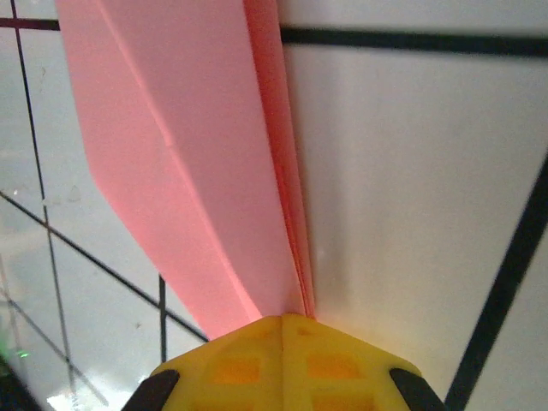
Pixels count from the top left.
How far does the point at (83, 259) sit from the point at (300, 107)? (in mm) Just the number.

144

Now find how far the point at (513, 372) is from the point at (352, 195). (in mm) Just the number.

46

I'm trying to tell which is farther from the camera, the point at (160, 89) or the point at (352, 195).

point at (160, 89)

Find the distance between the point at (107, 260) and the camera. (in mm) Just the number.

154

